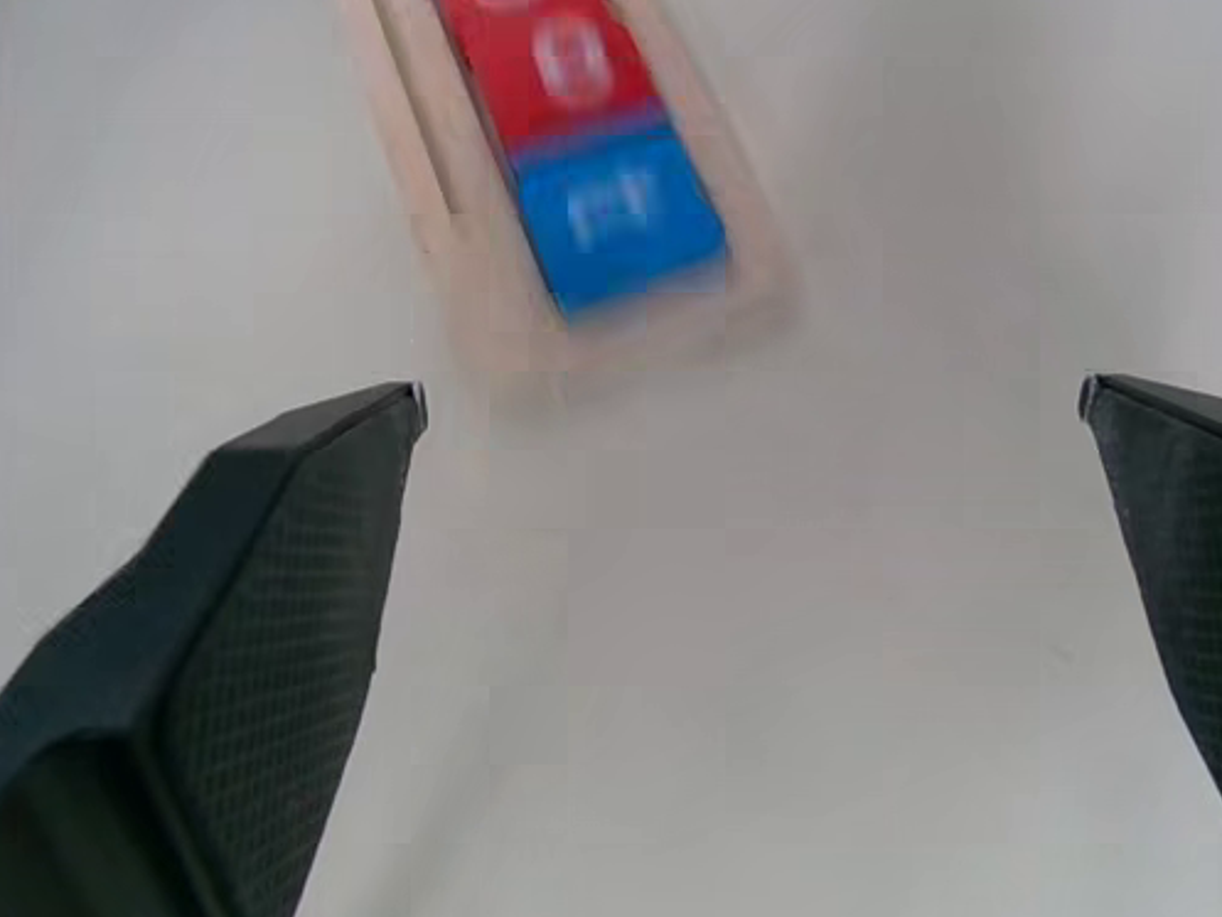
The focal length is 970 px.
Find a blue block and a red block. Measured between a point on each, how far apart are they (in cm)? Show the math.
Blue block: at (618, 215), depth ≈ 18.3 cm
Red block: at (559, 67), depth ≈ 19.7 cm
Difference across the image ≈ 3.4 cm
Depth difference = 19.7 - 18.3 = 1.4 cm
Distance = √(difference across the image² + depth difference²) = √(3.4² + 1.4²) = 3.7 cm
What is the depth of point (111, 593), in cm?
6.1
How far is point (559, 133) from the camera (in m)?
0.190
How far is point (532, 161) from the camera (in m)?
0.188
